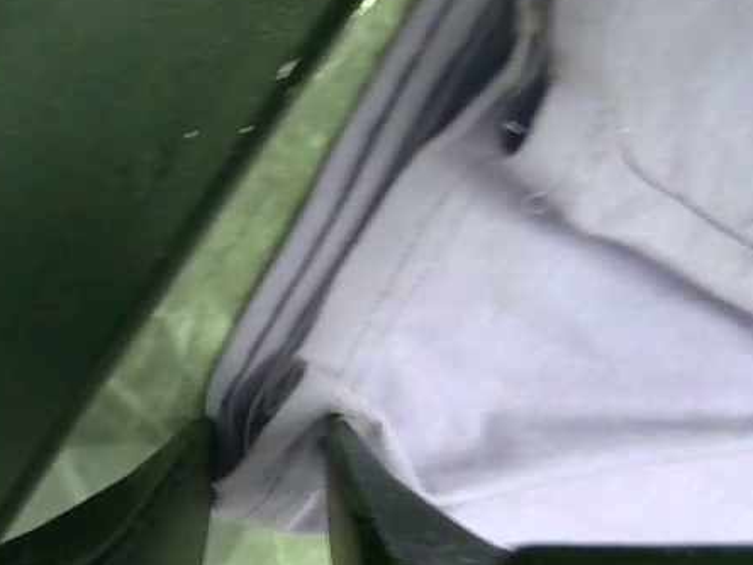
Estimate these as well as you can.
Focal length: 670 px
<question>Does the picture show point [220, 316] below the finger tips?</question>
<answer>no</answer>
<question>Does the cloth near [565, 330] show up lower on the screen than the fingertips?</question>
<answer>no</answer>
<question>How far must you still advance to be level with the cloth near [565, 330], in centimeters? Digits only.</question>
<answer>2</answer>
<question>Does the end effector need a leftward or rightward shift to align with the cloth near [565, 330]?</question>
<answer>right</answer>
